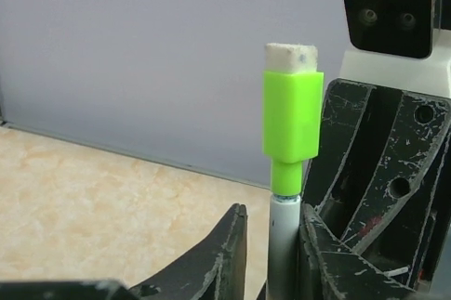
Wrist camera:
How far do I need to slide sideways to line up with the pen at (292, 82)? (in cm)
0.6 centimeters to the right.
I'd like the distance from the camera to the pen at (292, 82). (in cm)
About 10.4 centimeters.
